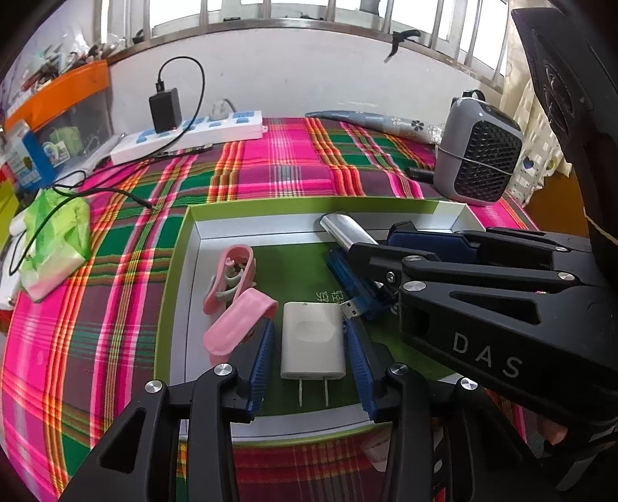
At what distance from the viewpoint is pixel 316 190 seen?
226 millimetres

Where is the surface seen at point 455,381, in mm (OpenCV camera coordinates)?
(96, 77, 118)

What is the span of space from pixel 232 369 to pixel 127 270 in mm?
145

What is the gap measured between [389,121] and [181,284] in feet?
1.317

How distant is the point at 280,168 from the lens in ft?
0.772

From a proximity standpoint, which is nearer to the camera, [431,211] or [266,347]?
[266,347]

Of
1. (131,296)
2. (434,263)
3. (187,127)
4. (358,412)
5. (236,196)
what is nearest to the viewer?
(434,263)

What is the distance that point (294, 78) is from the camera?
41.6cm

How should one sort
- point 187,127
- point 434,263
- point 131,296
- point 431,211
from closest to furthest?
1. point 434,263
2. point 131,296
3. point 431,211
4. point 187,127

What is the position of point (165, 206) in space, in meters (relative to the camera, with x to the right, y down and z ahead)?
(-0.140, -0.055, 0.199)

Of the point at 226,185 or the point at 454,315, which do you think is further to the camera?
the point at 226,185

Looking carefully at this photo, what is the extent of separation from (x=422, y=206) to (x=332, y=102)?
0.446 meters

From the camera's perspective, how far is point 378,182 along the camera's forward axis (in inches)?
9.57

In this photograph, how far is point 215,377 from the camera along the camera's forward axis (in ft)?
0.232

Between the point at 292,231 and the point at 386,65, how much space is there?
21.14 inches

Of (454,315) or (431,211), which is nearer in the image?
(454,315)

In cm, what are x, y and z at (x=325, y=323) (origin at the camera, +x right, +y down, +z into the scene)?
(0.9, 3.1, 12.1)

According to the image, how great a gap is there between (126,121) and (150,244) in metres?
0.512

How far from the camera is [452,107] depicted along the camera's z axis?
0.592ft

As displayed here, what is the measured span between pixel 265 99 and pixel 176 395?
1.864 feet

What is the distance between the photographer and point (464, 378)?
0.211 ft

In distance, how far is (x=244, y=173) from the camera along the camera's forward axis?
0.230 metres

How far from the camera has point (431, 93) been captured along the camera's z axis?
0.456 m
